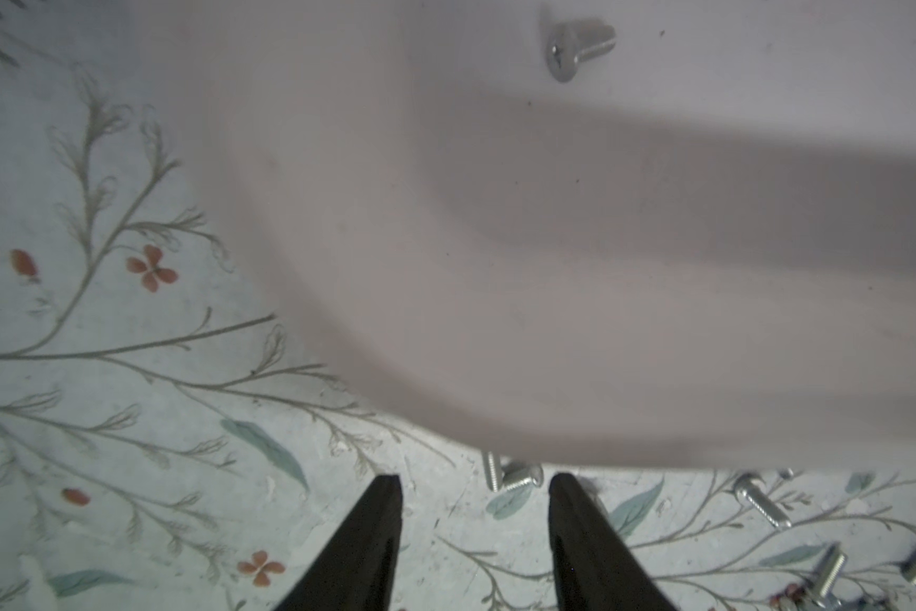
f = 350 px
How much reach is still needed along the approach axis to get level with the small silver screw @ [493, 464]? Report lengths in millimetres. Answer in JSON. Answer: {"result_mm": 20}
